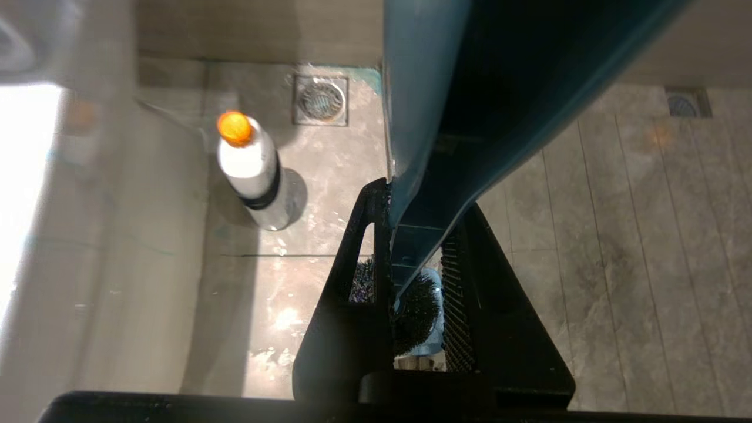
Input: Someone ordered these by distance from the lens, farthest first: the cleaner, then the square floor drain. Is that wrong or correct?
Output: Wrong
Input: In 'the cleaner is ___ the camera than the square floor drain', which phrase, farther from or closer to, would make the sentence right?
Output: Closer to
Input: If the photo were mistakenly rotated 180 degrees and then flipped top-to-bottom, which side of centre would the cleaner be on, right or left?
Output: Right
